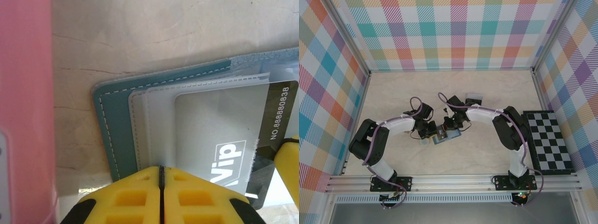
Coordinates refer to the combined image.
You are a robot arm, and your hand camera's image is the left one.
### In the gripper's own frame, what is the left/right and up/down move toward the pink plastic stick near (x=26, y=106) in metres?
0.043 to the left, 0.044 up

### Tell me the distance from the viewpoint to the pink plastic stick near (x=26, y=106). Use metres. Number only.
0.062

